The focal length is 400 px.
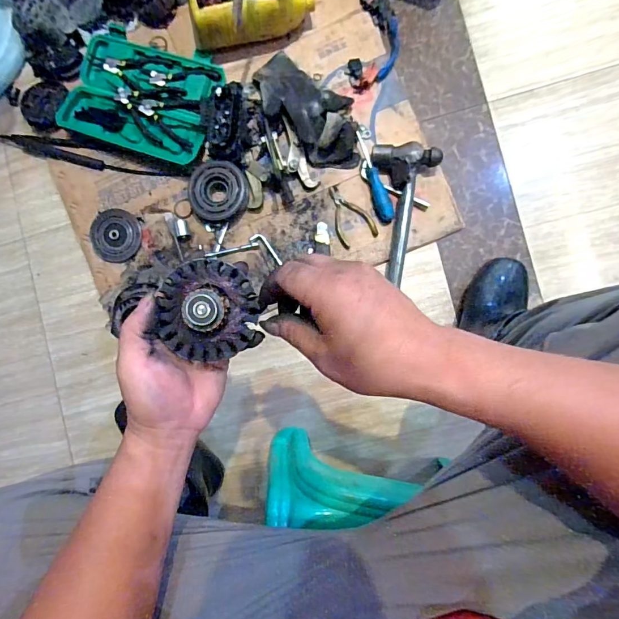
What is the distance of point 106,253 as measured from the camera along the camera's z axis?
76.0cm

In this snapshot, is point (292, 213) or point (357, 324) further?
point (292, 213)

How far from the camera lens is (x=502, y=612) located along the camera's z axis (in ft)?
1.10

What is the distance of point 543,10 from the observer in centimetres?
79.8

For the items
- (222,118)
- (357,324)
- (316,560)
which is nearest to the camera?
(357,324)

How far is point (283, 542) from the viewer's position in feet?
1.27

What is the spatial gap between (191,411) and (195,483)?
1.262 ft

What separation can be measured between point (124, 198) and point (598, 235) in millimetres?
898

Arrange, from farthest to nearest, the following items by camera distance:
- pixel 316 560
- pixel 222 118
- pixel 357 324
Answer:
pixel 222 118 → pixel 316 560 → pixel 357 324

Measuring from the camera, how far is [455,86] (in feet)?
2.57

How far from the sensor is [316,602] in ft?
1.18

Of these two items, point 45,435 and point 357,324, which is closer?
point 357,324

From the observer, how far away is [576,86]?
0.78 m

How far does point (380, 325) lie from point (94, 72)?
875 millimetres

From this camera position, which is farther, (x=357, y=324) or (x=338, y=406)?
(x=338, y=406)

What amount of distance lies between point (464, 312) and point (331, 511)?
1.335 ft

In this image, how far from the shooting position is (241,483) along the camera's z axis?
75.5 cm

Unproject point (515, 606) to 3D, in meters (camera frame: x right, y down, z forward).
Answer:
(0.165, 0.242, 0.334)

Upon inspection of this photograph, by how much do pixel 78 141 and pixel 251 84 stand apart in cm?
37.2

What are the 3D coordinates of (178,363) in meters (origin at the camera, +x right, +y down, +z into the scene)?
(-0.105, 0.044, 0.302)

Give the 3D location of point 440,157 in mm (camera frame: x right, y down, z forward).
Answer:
(225, -267, 740)

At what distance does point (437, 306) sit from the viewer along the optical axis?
2.587ft

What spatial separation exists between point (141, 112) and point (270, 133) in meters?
0.28
